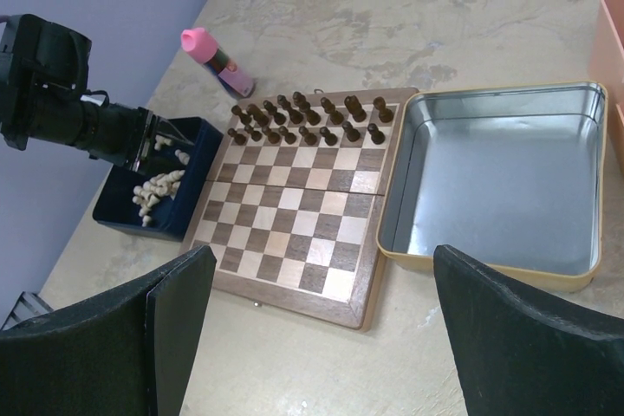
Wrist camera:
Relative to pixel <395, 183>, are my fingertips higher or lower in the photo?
Lower.
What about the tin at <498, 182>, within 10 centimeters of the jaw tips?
No.
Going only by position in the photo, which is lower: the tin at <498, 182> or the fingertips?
The fingertips.
